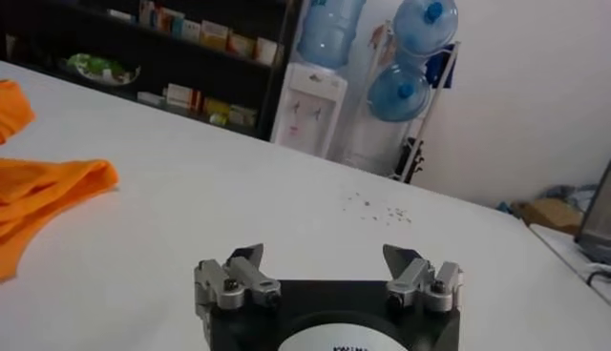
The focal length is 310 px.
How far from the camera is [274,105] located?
1.79 metres

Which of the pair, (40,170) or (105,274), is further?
(40,170)

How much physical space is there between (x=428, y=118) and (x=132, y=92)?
163.5 centimetres

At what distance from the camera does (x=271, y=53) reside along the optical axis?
1.57 meters

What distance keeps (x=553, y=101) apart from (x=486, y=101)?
0.38m

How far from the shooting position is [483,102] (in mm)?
1828

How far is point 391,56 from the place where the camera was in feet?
5.01

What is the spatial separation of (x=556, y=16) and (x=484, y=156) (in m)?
0.81

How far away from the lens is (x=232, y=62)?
1805 millimetres

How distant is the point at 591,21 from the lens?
1636 mm

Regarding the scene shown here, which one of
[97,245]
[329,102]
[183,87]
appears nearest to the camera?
[97,245]

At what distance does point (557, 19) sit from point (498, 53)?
30.8 cm

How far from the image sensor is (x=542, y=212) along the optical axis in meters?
1.80

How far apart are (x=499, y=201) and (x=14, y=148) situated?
7.704 ft

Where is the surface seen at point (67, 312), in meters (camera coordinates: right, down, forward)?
(-0.167, 0.094, 0.214)

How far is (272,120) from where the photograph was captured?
70.50 inches

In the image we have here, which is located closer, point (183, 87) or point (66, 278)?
point (66, 278)

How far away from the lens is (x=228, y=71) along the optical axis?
182.7cm

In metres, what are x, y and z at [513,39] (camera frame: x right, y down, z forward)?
(1.114, -0.750, 1.691)

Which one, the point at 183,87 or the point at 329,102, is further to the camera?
the point at 183,87

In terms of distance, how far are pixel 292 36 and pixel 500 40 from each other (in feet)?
3.74

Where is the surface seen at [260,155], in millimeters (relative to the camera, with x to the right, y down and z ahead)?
(-89, -38, 565)

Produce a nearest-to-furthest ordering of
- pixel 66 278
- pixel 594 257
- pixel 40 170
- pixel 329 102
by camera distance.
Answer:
pixel 66 278, pixel 40 170, pixel 594 257, pixel 329 102
